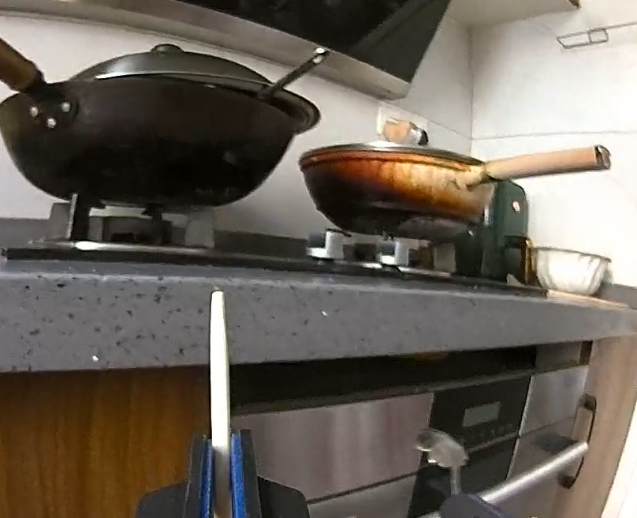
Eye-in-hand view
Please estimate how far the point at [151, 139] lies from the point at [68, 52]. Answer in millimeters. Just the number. 454
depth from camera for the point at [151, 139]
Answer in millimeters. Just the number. 411
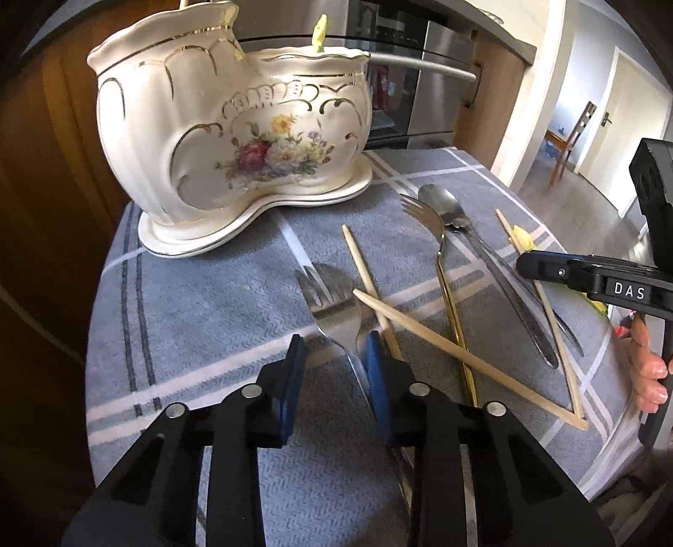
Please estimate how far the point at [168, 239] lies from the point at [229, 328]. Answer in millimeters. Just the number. 72
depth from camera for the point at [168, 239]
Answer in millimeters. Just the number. 139
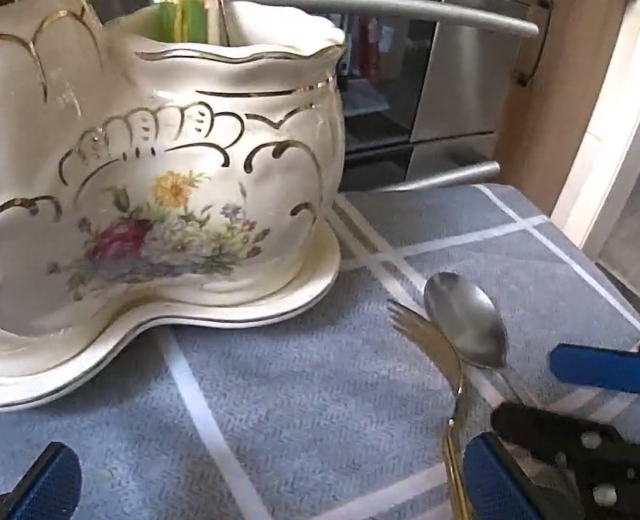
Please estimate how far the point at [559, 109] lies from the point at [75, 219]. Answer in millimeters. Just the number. 898
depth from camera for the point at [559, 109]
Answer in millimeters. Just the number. 792
